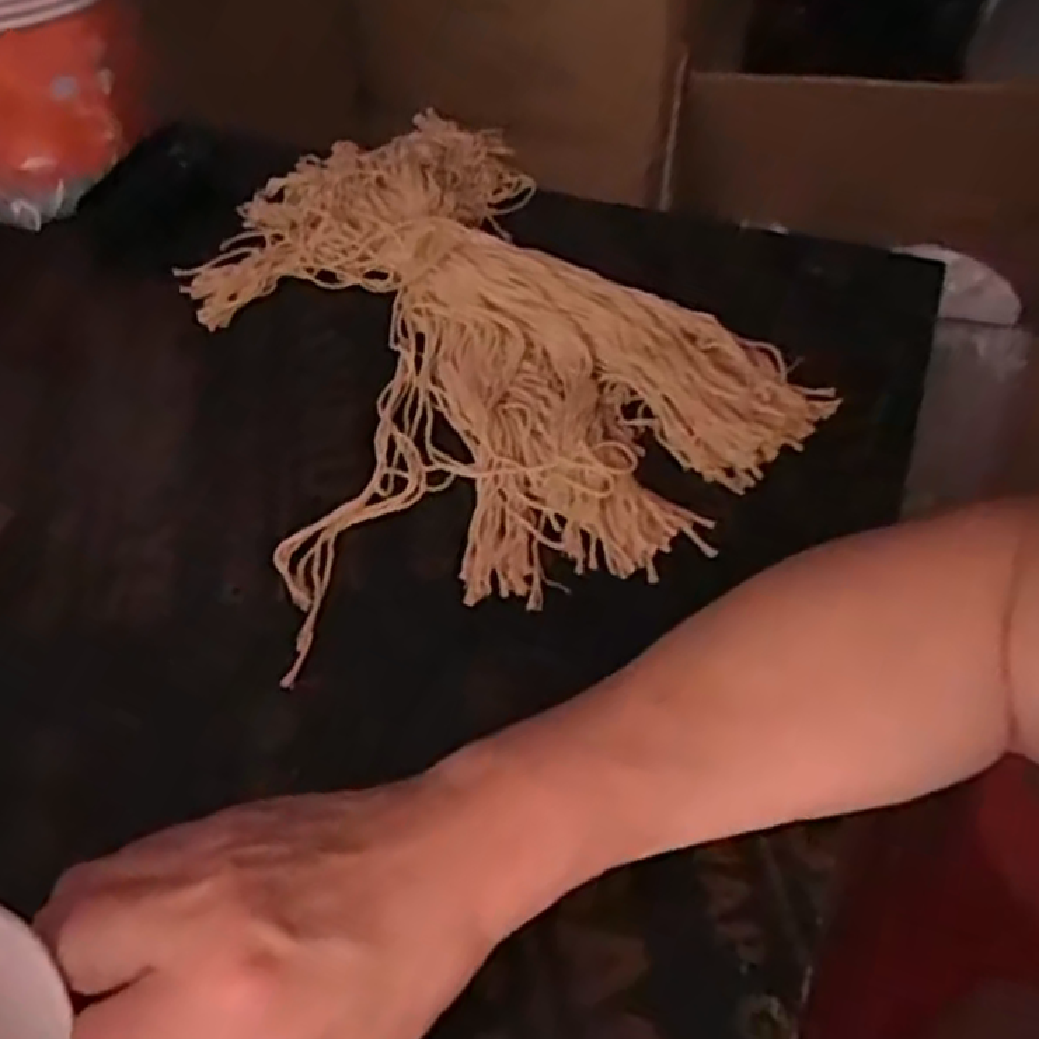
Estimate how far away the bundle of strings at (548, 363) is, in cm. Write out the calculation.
Endpoints: (273, 567), (841, 400)
Actual span ~ 31.9 cm
Span in the image = sqrt((841 - 273)**2 + (567 - 400)**2) = 592 px
Focal length ~ 1010 px
Depth = focal length * actual span / span in the image = 1010 * 31.9 / 592 = 54.4 cm
